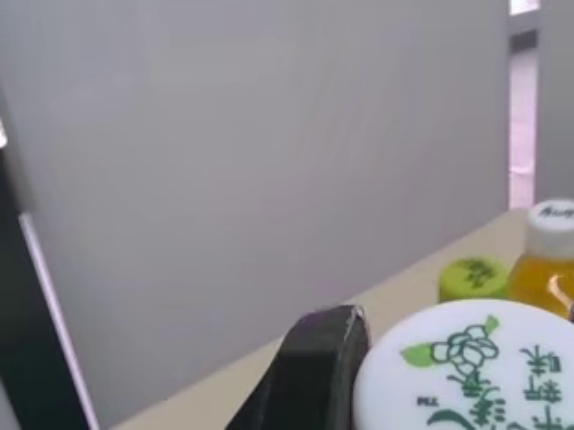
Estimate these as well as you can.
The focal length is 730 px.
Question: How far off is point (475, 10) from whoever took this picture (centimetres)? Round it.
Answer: About 101 cm.

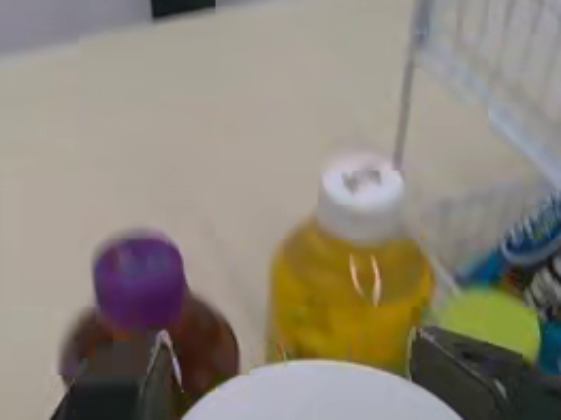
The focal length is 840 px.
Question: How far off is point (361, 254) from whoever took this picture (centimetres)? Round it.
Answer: About 30 cm.

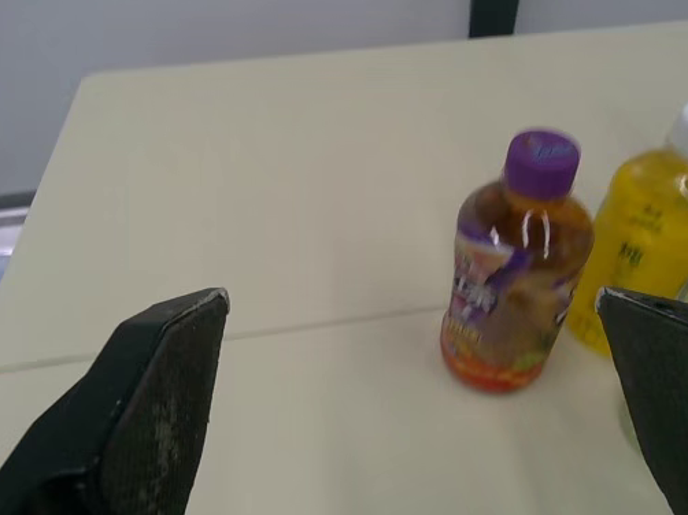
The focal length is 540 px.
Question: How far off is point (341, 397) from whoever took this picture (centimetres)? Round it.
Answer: About 32 cm.

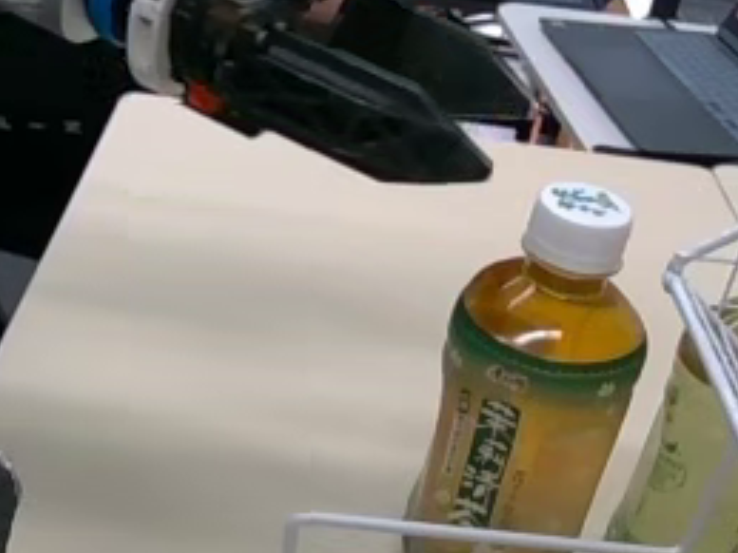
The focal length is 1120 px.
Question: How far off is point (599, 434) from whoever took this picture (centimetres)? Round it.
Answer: About 34 cm.

